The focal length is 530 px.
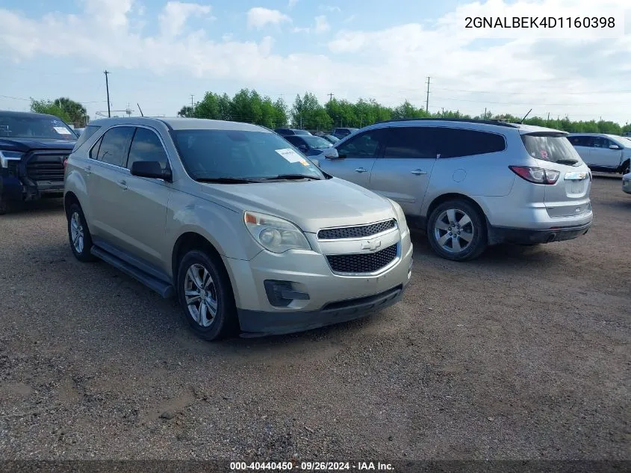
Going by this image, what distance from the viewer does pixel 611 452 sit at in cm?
299

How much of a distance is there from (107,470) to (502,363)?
112 inches

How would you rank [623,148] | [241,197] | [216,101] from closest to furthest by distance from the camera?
[241,197] < [623,148] < [216,101]

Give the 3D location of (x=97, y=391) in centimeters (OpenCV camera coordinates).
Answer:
(-145, 103, 355)

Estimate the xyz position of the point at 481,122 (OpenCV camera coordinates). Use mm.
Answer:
(2243, -1536, 7230)

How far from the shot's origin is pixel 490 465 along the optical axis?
2.87 meters

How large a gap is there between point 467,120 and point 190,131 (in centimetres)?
411

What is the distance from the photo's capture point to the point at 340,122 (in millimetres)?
78500

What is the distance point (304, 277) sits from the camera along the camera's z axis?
391 cm

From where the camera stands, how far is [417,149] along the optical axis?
25.2 feet

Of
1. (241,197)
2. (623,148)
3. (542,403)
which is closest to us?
(542,403)

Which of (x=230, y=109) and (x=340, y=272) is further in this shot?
(x=230, y=109)

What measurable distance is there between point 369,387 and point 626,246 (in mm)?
6475

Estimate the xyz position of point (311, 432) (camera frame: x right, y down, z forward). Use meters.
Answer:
(-0.03, 1.15, 3.15)

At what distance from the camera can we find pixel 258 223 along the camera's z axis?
3996 mm

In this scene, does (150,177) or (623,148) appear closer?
(150,177)

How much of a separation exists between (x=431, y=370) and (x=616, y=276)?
3847 millimetres

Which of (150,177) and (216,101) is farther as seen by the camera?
(216,101)

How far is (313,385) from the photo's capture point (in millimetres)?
3713

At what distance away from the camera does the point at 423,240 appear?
8242mm

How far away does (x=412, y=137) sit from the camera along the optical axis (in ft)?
25.5

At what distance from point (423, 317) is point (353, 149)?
4052mm

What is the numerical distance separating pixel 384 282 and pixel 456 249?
311 centimetres
